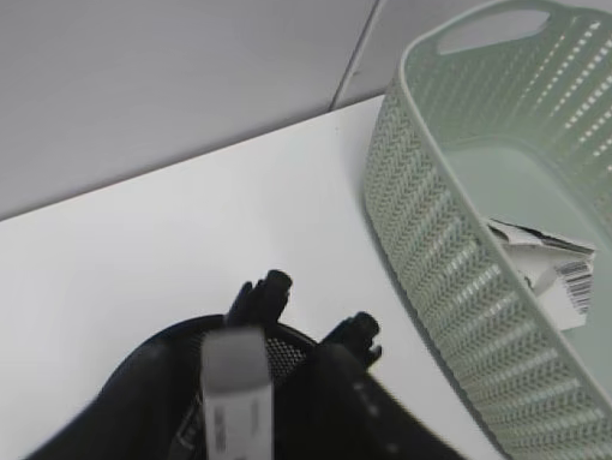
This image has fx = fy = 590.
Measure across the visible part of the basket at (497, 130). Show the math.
Real size: about 18.9 cm
Opposite edges: (488, 5), (488, 429)
Size in the image = 429 - 5 = 424 px
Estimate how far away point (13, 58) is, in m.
0.214
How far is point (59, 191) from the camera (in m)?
0.294
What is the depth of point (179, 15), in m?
0.236
